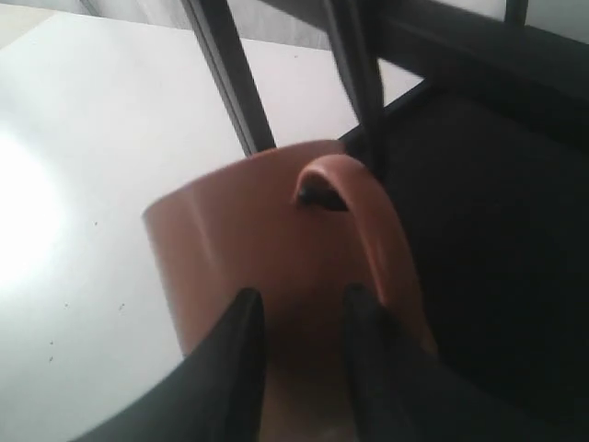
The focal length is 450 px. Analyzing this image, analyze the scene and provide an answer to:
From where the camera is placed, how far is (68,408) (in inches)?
15.54

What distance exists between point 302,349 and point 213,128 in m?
0.54

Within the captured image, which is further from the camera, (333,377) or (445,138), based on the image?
(445,138)

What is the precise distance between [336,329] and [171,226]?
0.05 m

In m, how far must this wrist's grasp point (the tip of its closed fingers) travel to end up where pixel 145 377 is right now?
0.33

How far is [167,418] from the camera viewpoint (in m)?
0.07

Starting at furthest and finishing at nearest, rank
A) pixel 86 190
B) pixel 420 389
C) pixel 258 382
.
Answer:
pixel 86 190 → pixel 258 382 → pixel 420 389

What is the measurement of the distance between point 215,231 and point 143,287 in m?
0.38

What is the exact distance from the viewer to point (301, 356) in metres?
0.12

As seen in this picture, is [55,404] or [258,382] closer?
[258,382]

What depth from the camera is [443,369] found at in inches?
3.00

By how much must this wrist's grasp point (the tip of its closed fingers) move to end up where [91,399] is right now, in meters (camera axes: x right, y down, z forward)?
(-0.176, 0.137, 0.276)

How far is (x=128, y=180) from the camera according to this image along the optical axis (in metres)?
0.59

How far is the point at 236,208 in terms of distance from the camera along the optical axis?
12.0 centimetres

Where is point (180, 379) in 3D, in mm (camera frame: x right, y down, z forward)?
(-19, 30, 77)

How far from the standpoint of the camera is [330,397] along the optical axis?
4.48 inches

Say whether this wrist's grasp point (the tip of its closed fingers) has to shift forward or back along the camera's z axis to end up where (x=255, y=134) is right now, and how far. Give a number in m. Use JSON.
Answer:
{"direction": "forward", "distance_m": 0.090}

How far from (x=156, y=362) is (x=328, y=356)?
33.5 cm

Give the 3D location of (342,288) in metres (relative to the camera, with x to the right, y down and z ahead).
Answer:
(0.013, 0.023, 0.118)

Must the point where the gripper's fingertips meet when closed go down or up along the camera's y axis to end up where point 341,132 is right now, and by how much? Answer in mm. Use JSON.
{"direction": "up", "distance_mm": 119}

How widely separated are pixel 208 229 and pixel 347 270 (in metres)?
0.04

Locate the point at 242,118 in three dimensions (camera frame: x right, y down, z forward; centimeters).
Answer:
(-2.3, -3.7, 20.3)

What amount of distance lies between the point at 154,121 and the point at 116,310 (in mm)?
310

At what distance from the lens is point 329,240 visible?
0.392ft

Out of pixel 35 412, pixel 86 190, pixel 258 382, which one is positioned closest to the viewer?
pixel 258 382

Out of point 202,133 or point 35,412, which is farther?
point 202,133

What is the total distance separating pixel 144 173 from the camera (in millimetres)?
589
